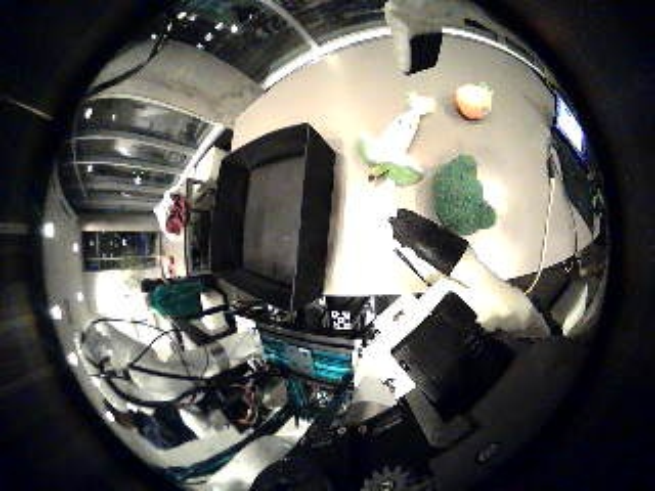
| empty black container (x, y) | (271,215) |
| the white-and-green elongated plush toy camera range | 28.0 cm. |
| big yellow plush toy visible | No. |
